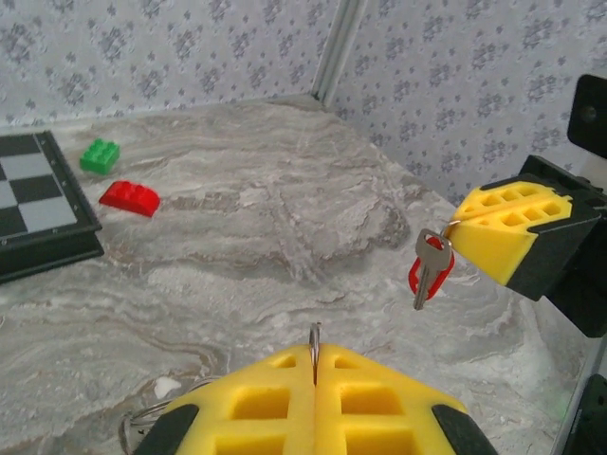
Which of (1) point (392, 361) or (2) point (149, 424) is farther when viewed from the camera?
(1) point (392, 361)

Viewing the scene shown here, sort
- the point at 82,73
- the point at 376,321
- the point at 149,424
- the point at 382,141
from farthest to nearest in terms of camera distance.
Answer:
the point at 382,141
the point at 82,73
the point at 376,321
the point at 149,424

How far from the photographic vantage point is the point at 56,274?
36.8cm

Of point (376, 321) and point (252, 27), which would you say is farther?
point (252, 27)

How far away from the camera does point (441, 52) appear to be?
71.6cm

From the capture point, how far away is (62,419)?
0.938ft

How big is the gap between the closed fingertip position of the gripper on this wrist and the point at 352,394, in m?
0.023

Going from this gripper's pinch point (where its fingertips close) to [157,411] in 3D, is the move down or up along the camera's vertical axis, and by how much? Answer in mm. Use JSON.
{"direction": "down", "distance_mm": 120}

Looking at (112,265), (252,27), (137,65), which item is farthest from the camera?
(252,27)

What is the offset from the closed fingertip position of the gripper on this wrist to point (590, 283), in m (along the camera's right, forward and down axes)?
(0.157, 0.114, -0.004)

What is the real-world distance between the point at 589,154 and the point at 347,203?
405mm

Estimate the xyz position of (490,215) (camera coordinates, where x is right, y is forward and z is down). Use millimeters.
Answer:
(99, 201, -7)

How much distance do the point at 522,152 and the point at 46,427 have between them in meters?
0.764

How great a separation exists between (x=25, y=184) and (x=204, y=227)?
191 mm

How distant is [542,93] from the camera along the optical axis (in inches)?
24.48

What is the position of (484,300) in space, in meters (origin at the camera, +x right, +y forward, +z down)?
(0.256, 0.538, 0.105)

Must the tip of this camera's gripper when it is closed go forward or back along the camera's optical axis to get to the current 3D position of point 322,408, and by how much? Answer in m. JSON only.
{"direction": "back", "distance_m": 0.030}

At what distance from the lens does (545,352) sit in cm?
50.1

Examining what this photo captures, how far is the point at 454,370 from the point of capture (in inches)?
17.06

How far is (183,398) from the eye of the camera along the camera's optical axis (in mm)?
67

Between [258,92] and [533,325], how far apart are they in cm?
66.9

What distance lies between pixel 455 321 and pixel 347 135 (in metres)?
0.446

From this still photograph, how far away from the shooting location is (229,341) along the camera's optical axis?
37.4 centimetres

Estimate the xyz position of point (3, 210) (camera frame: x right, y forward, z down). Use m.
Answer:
(-0.293, 0.354, -0.017)

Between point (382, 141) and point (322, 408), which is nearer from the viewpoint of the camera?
point (322, 408)

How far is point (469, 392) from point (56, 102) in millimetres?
674

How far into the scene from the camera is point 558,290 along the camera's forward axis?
221mm
